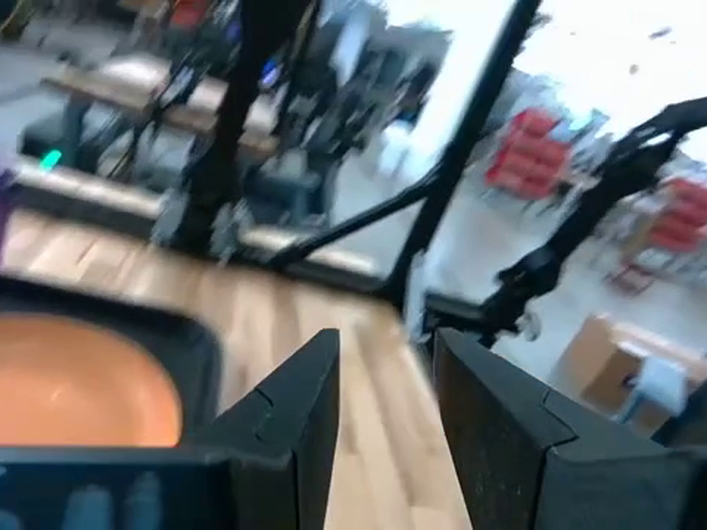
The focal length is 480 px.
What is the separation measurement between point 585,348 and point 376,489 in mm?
2939

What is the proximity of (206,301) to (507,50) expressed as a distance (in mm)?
566

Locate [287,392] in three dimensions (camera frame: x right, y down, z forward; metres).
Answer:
(-0.010, 0.020, 0.073)

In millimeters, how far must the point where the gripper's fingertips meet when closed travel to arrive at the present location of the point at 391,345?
641

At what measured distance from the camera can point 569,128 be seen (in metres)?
4.745

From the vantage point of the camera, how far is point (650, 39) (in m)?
4.131

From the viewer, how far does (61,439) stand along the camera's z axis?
1.260 feet

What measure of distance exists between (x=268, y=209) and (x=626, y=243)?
4.135 metres

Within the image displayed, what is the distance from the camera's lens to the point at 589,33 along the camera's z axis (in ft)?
13.916

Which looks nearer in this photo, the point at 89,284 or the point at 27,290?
the point at 27,290

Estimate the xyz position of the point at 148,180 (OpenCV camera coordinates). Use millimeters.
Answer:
(-945, -389, 2180)

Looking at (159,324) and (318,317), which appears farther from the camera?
(318,317)

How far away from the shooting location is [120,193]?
83.5cm

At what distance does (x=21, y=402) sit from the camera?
40.2 cm

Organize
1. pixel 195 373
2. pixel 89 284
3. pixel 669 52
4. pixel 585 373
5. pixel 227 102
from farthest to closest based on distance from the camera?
1. pixel 669 52
2. pixel 585 373
3. pixel 227 102
4. pixel 89 284
5. pixel 195 373

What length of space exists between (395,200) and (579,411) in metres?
0.759

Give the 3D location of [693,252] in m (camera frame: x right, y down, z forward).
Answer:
(3.357, -0.124, 4.705)

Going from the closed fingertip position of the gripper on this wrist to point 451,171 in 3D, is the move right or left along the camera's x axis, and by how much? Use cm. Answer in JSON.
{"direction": "right", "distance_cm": 15.2}

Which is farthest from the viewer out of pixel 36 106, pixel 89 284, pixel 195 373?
pixel 36 106

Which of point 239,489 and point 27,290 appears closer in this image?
point 239,489

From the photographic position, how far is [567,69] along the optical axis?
436.8cm

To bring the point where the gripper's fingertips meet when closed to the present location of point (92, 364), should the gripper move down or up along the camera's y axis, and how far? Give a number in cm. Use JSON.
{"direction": "down", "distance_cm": 7.4}

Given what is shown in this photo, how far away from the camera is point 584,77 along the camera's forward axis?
171.21 inches

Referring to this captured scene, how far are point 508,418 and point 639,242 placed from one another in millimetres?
5512

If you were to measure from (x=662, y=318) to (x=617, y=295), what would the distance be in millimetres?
435

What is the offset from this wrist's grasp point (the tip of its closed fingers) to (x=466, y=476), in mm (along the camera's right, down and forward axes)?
(11, 19, -23)

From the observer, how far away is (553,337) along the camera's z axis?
3.279 meters
